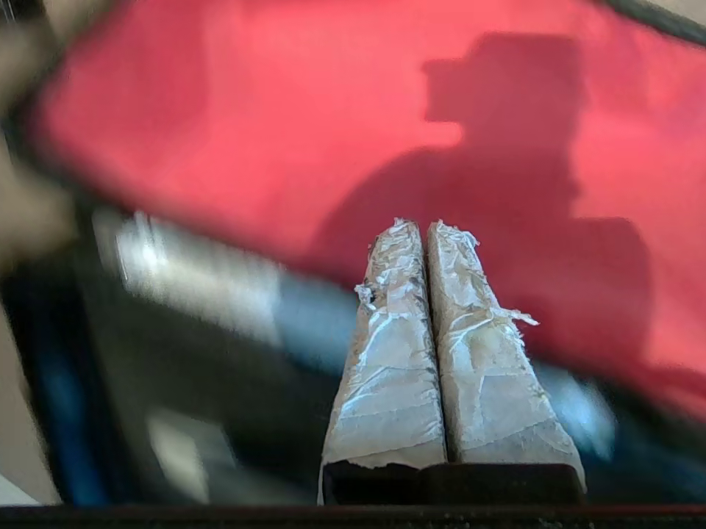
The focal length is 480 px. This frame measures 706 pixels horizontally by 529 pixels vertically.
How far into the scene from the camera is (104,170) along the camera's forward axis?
0.304m

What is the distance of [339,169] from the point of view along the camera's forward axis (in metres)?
0.263

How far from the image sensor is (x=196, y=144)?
0.922 feet

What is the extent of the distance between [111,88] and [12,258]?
179 millimetres

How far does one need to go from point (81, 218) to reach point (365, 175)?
7.75 inches

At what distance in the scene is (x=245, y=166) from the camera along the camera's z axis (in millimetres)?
279

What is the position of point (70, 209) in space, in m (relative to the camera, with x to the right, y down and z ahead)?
(-0.186, -0.037, 0.320)

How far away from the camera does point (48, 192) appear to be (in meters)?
0.325

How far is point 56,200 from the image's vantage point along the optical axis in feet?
1.062

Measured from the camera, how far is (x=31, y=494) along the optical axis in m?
0.564

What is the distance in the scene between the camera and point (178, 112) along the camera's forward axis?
10.81 inches

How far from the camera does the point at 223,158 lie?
280 mm

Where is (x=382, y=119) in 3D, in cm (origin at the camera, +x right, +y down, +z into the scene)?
(1.6, -7.7, 24.7)

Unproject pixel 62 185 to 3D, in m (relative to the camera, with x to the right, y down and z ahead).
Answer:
(-0.191, -0.052, 0.318)
